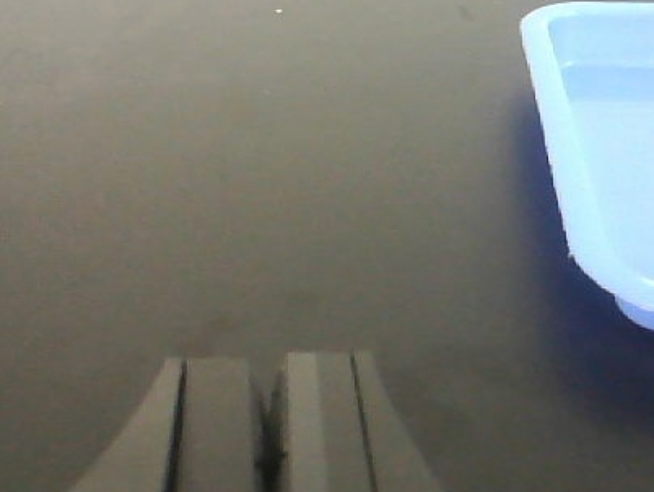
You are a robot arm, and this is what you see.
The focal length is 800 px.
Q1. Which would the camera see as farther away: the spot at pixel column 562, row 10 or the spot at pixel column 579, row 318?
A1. The spot at pixel column 562, row 10 is further.

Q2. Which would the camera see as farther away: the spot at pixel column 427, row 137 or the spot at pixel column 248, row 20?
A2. The spot at pixel column 248, row 20 is further.

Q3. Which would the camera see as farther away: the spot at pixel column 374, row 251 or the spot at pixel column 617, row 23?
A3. The spot at pixel column 617, row 23 is further.

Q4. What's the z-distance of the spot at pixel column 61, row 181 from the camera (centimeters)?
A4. I'd estimate 38.9 cm.

